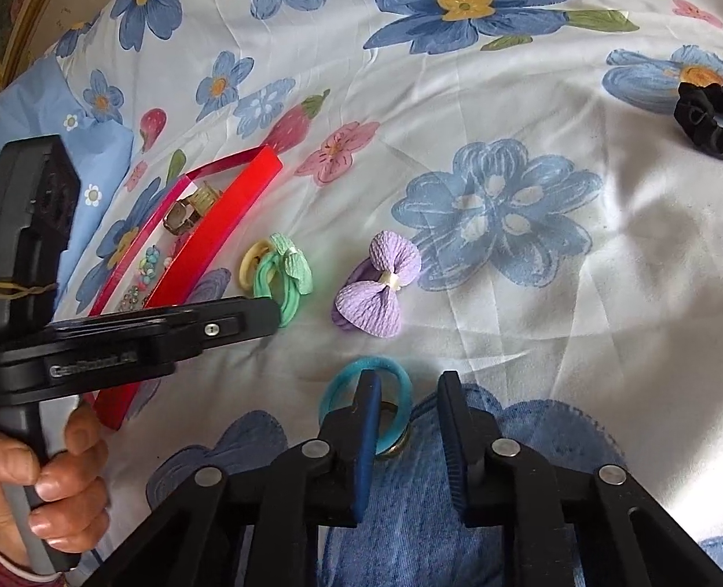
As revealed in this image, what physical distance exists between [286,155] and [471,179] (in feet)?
0.687

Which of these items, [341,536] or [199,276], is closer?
[341,536]

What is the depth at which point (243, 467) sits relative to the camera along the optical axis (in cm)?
13.1

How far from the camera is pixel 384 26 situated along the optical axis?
389 mm

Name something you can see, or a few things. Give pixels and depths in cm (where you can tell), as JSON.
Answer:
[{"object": "blue hair tie", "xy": [405, 395]}, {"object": "black scrunchie", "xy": [720, 120]}, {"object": "purple bow tie", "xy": [377, 292]}, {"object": "floral bedsheet", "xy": [514, 96], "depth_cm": 19.7}]

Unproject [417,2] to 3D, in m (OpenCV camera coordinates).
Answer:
(0.062, -0.400, 0.364)

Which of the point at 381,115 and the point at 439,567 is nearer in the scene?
the point at 439,567

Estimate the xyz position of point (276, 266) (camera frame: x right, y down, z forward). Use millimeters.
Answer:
(-47, -14, 193)

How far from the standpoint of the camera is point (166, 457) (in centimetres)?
16.0

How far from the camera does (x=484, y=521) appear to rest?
0.064 metres

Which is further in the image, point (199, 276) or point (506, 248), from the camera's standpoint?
point (199, 276)

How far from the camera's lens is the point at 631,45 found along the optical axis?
183 mm

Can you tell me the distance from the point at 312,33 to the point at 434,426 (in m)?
0.558

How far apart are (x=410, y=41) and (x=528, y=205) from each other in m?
0.326

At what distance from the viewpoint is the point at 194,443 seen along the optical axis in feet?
0.519

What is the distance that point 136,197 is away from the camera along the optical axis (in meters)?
0.552

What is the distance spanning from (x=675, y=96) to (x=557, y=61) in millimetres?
104

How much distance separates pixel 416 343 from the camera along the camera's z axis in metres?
0.138
